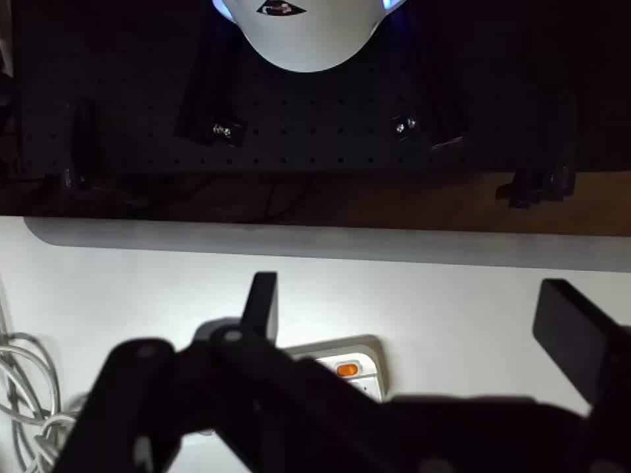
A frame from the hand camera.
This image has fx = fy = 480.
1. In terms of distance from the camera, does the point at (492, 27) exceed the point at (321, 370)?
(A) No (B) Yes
B
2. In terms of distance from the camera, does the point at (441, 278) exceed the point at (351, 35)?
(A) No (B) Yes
B
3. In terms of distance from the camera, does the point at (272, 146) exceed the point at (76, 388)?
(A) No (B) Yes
A
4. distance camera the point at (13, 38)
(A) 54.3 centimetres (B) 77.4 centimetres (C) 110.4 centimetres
A
